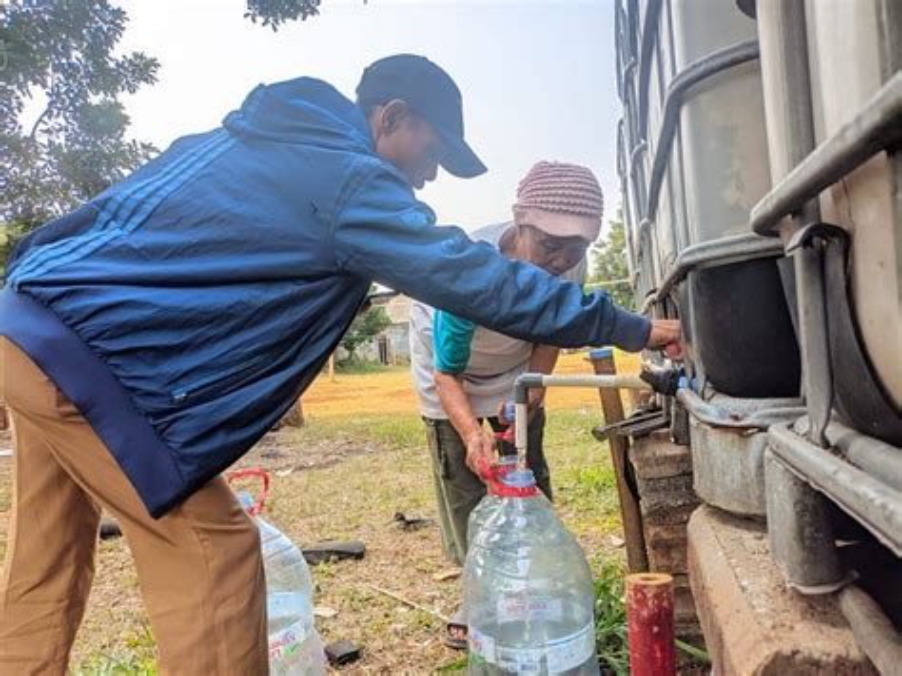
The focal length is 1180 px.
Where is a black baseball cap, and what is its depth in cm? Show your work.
Location: (425, 103)
Opposite edges: (381, 59), (486, 170)
Size in the image = √((486 − 381)² + (170 − 59)²) = 153 px
Real size ≈ 29.6 cm
Depth = focal length × real size / size in the image = 1180 × 29.6 / 153 = 228.3 cm
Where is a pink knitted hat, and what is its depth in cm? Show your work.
Location: (560, 200)
Opposite edges: (518, 187), (602, 214)
Size in the image = √((602 − 518)² + (214 − 187)²) = 88 px
Real size ≈ 19.8 cm
Depth = focal length × real size / size in the image = 1180 × 19.8 / 88 = 265.5 cm
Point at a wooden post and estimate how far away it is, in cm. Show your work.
Location: (621, 465)
Opposite edges: (602, 349), (640, 572)
Size in the image = √((640 − 602)² + (572 − 349)²) = 226 px
Real size ≈ 54.2 cm
Depth = focal length × real size / size in the image = 1180 × 54.2 / 226 = 283.0 cm
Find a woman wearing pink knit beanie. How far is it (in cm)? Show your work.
Location: (491, 357)
Opposite edges: (446, 642), (560, 162)
Size in the image = √((560 − 446)² + (642 − 162)²) = 493 px
Real size ≈ 119.0 cm
Depth = focal length × real size / size in the image = 1180 × 119.0 / 493 = 284.8 cm
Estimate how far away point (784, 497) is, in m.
1.655
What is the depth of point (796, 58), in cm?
158.8
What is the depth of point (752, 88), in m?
1.830
